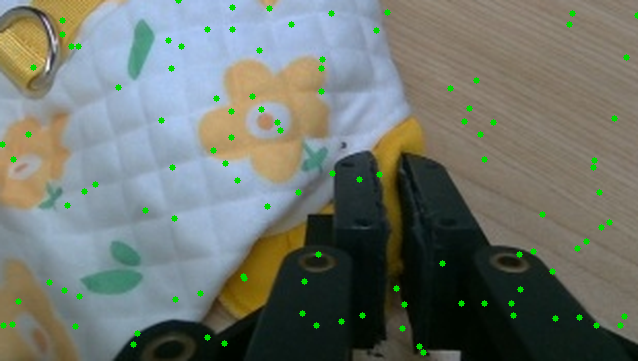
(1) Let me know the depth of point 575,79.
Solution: 12.8 centimeters.
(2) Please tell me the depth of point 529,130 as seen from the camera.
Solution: 12.1 centimeters.
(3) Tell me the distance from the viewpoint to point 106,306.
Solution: 8.7 centimeters.
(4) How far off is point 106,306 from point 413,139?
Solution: 6.8 centimeters.
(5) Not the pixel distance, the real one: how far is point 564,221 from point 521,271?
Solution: 5.5 centimeters.
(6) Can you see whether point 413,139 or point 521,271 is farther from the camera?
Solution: Point 413,139.
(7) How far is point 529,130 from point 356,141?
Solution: 6.0 centimeters.
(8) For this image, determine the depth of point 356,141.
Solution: 9.0 centimeters.
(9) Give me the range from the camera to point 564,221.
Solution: 10.9 centimeters.
